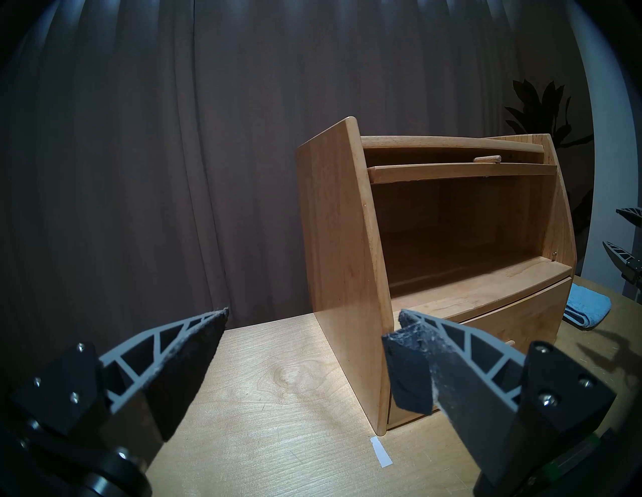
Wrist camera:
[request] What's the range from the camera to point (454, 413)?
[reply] 67 millimetres, roughly.
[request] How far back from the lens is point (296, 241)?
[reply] It's 1105 millimetres away.
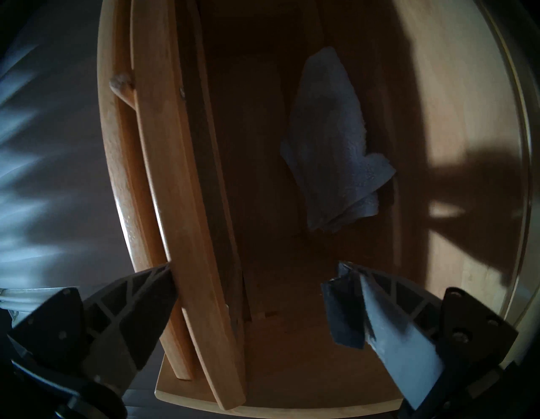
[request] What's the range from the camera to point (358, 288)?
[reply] 85 millimetres, roughly.
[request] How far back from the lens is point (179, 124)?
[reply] It's 85 millimetres away.
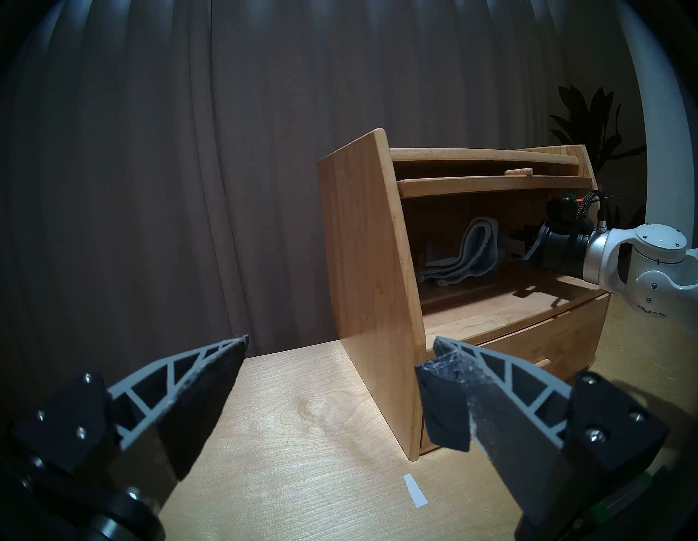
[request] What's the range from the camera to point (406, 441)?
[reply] 315 millimetres, roughly.
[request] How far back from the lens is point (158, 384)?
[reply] It's 70 millimetres away.
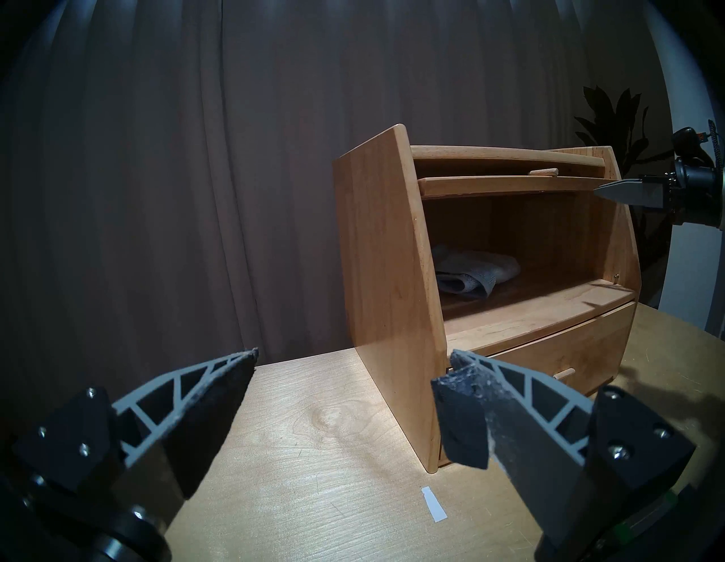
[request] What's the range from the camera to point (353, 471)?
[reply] 329 millimetres, roughly.
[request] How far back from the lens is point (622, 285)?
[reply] It's 387 millimetres away.
